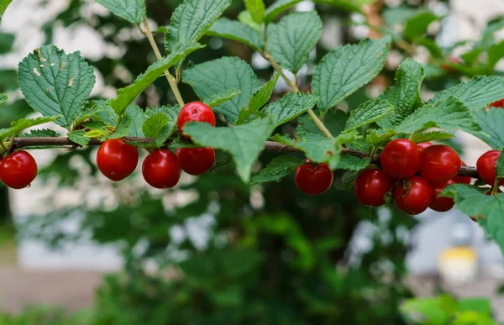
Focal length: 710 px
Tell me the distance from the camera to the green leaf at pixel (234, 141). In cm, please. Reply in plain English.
The green leaf at pixel (234, 141) is at a depth of 18.5 centimeters.
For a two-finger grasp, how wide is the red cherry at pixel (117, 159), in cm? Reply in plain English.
The red cherry at pixel (117, 159) is roughly 1.3 centimeters across.
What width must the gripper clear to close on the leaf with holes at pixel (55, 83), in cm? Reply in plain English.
The true width of the leaf with holes at pixel (55, 83) is 2.5 centimeters.
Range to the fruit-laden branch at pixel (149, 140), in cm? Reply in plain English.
Relative to the camera, the fruit-laden branch at pixel (149, 140) sits at a depth of 21.8 centimeters.
